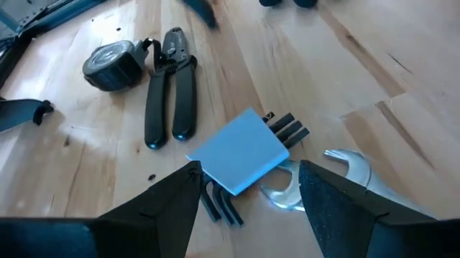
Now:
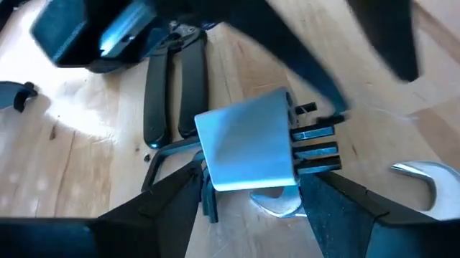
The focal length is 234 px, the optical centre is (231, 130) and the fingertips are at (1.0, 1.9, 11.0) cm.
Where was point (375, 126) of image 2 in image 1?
[317, 126]
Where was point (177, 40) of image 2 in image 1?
[173, 64]
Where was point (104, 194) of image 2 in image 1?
[110, 186]
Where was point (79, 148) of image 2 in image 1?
[89, 152]
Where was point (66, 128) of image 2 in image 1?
[78, 136]
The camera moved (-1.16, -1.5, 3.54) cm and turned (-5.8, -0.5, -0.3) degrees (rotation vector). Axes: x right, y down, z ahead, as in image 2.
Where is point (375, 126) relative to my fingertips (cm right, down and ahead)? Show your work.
Same point in image 1: (317, 126)
Lens distortion: small
Corrected for the turn = (317, 126) rotated by (5.8, 0.5, 0.3) degrees = (320, 103)
Parallax in x = 320 − 375 = -55 px
Pixels from centre = 320 − 231 = 89 px
Depth = (focal length × move right − pixels from centre × move ahead) / parallax = (234 × (-1.16) − 89 × 3.54) / (-55) = (-271.44 − 315.06) / (-55) = -586.5 / (-55) = 10.7 cm
Right of the camera = (x − centre x) × depth / focal length = (375 − 231) × 10.7 / 234 = 6.6 cm
Down from the camera = (y − centre y) × depth / focal length = (126 − 130) × 10.7 / 234 = -0.2 cm
Offset = (right, down, depth) − fingertips = (6.6, -0.2, 10.7) − (1.0, 1.9, 11.0) = (5.6, -2.1, -0.3) cm
Is that point where the fingertips would close? no
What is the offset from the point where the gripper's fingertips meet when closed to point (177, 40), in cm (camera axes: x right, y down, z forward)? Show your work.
Same point in image 1: (173, 64)
Lens distortion: small
Corrected for the turn = (173, 64) rotated by (5.8, 0.5, 0.3) degrees = (174, 37)
Parallax in x = 174 − 177 = -3 px, too small to triangulate
Depth ≈ 17.1 cm
Right of the camera = (x − centre x) × depth / focal length = (177 − 231) × 17.1 / 234 = -3.9 cm
Down from the camera = (y − centre y) × depth / focal length = (40 − 130) × 17.1 / 234 = -6.6 cm
Offset = (right, down, depth) − fingertips = (-3.9, -6.6, 17.1) − (1.0, 1.9, 11.0) = (-4.9, -8.5, 6.1) cm
Is that point where the fingertips would close? no
